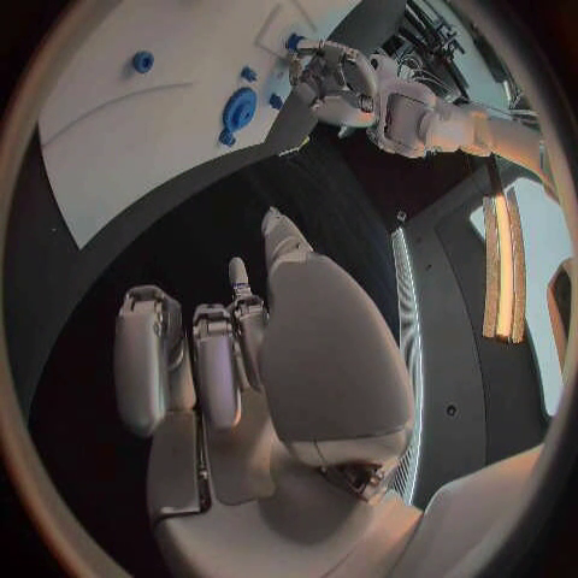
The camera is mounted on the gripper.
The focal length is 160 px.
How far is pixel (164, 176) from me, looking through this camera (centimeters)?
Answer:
16.2 centimeters.
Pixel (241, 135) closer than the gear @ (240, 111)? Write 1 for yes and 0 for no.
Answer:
0
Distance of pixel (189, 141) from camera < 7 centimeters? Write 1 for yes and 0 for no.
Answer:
0
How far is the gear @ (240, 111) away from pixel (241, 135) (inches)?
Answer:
3.2 inches.
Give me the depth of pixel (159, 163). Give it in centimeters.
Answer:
13.9 centimeters.
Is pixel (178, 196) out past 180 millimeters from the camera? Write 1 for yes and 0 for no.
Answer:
1
